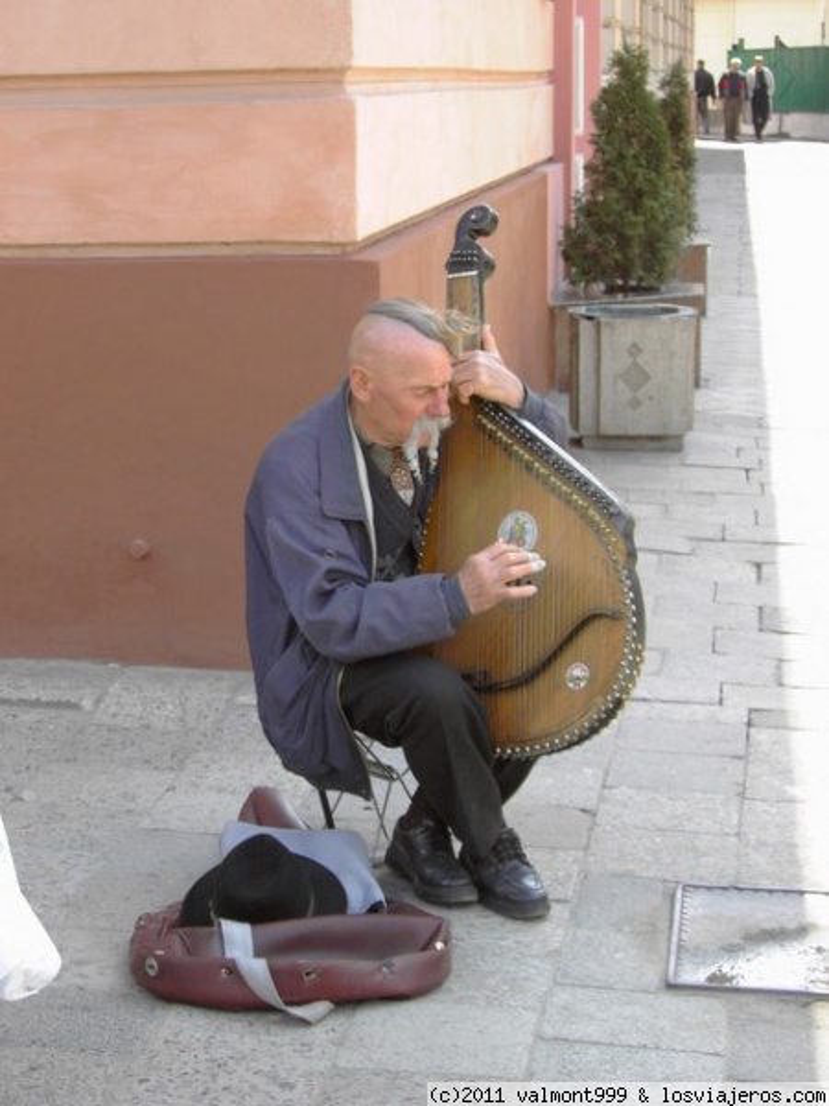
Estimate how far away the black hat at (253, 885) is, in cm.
368.6
